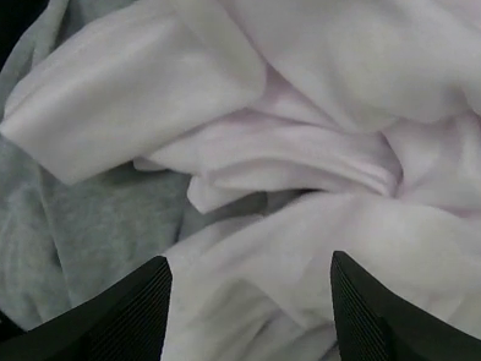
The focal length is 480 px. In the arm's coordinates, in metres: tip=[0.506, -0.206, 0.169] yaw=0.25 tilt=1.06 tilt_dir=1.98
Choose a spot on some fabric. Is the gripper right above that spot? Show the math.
Fabric: at (44, 244)
Spot straight below the gripper: (280, 268)
Gap right in the image ≈ -0.104 m
Gap up in the image ≈ 0.012 m
Image right, in the arm's axes = (cos(yaw), sin(yaw)) = (cos(0.25), sin(0.25)) = (0.969, 0.247)
Image up, in the arm's axes = (-sin(yaw), cos(yaw)) = (-0.247, 0.969)
Move = gap right * image right + gap up * image up = -0.104 * (0.969, 0.247) + 0.012 * (-0.247, 0.969) = (-0.104, -0.014) m
Goal = tip + move = (0.506, -0.206) + (-0.104, -0.014) = (0.402, -0.220) m
Length of the move = sqrt((-0.104)^2 + (-0.014)^2) = 0.105 m
Lined up (within 0.02 m)? 0.105 >= 0.02, so no
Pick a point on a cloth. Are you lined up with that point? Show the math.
Cloth: at (283, 60)
Spot straight below the gripper: (280, 268)
Gap right in the image ≈ 0.013 m
Gap up in the image ≈ 0.064 m
Image right, in the arm's axes = (cos(yaw), sin(yaw)) = (cos(0.25), sin(0.25)) = (0.969, 0.247)
Image up, in the arm's axes = (-sin(yaw), cos(yaw)) = (-0.247, 0.969)
Move = gap right * image right + gap up * image up = 0.013 * (0.969, 0.247) + 0.064 * (-0.247, 0.969) = (-0.003, 0.065) m
Goal = tip + move = (0.506, -0.206) + (-0.003, 0.065) = (0.503, -0.141) m
Length of the move = sqrt((-0.003)^2 + 0.065^2) = 0.065 m
Lined up (within 0.02 m)? 0.065 >= 0.02, so no
